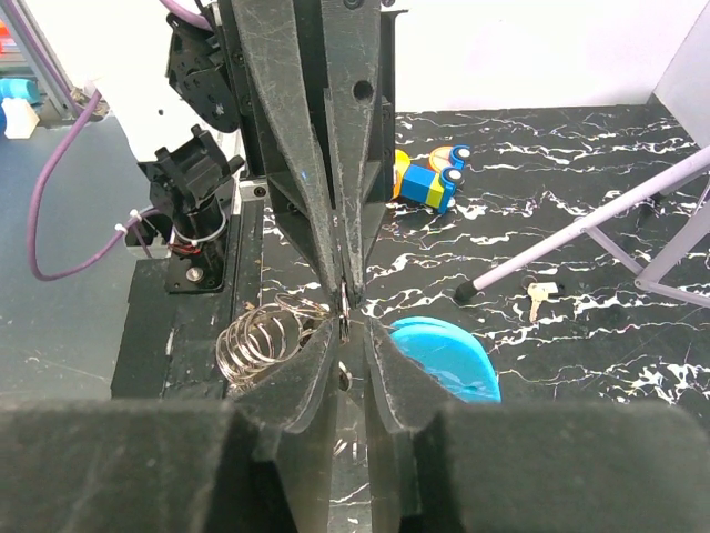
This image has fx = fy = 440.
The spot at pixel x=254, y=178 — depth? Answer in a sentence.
That's 21.5 cm.
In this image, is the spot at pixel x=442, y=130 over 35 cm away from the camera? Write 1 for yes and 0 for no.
1
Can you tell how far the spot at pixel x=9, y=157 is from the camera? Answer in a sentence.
I'd say 66.1 cm.
